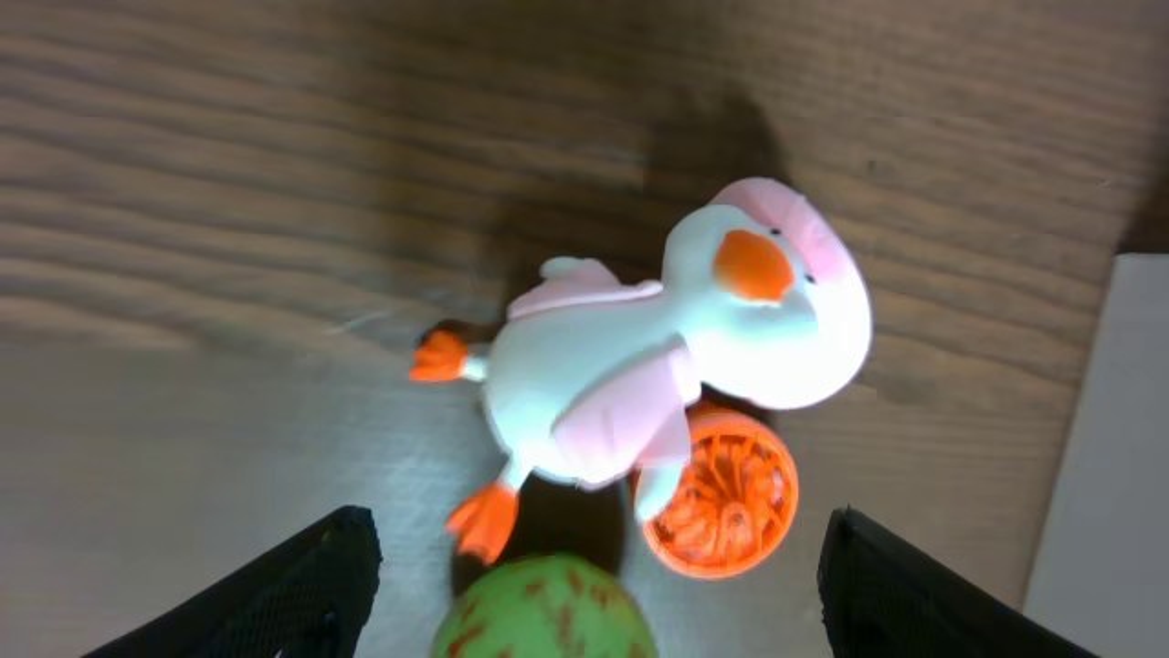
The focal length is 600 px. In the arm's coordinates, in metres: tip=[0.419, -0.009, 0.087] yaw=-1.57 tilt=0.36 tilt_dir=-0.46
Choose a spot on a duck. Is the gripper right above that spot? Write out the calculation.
Duck: pixel (640, 359)
Going straight down, the gripper lands at: (551, 444)
Offset right in the picture ≈ 0.021 m
Offset up in the picture ≈ 0.020 m
Picture right, in the arm's axes = (cos(yaw), sin(yaw)) = (cos(-1.57), sin(-1.57)) = (0.001, -1.000)
Picture up, in the arm's axes = (-sin(yaw), cos(yaw)) = (1.000, 0.001)
Move = offset right × picture right + offset up × picture up = 0.021 × (0.001, -1.000) + 0.020 × (1.000, 0.001) = (0.020, -0.021) m
Goal = tip + move = (0.419, -0.009) + (0.020, -0.021) = (0.439, -0.030) m
Length of the move = √(0.020² + (-0.021)²) = 0.029 m
Lined up (within 0.02 m)? 0.029 ≥ 0.02, so no
